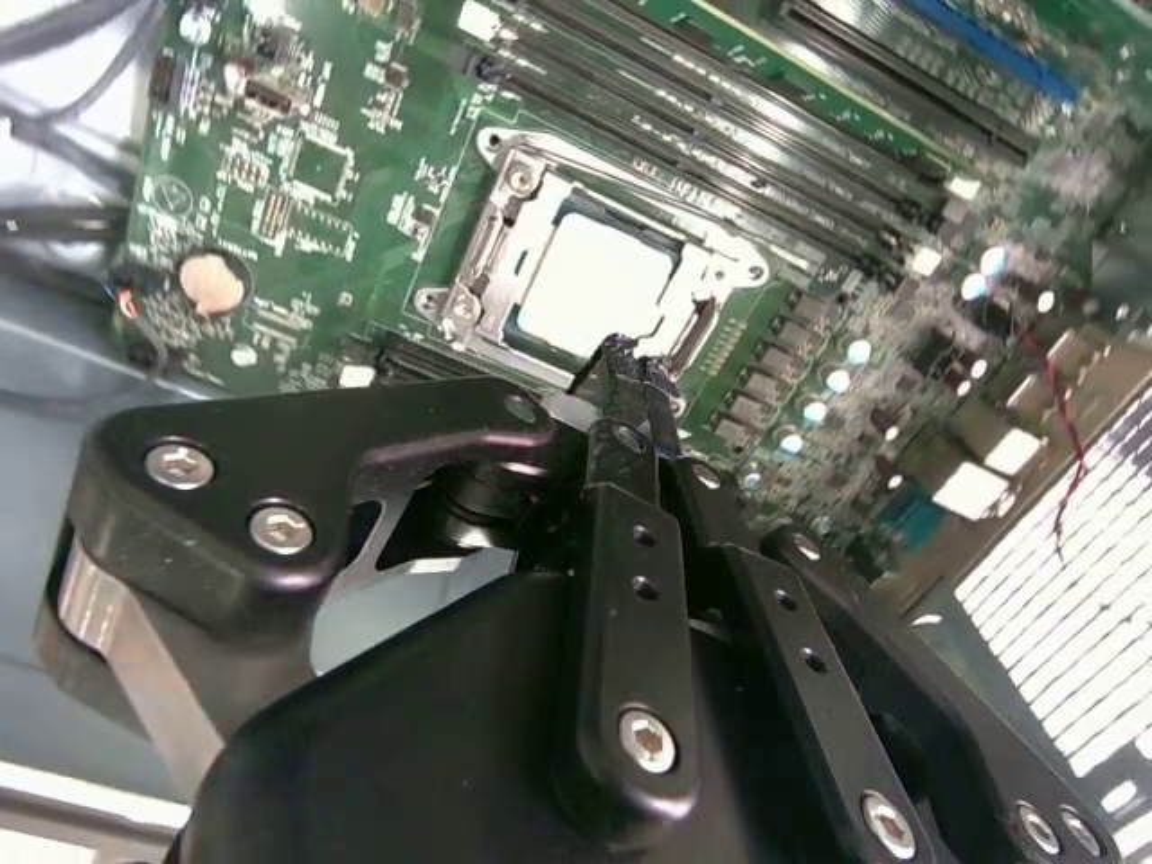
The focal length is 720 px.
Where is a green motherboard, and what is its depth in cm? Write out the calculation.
Pixel: (789, 189)
Endpoints: (119, 269), (1089, 269)
Size in pixels = 1089 - 119 = 970 px
True size ≈ 31.8 cm
Distance = focal length * true size / size in pixels = 720 * 31.8 / 970 = 23.6 cm
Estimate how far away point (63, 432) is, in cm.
21.0
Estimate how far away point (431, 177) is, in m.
0.220
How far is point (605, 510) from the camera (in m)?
0.094
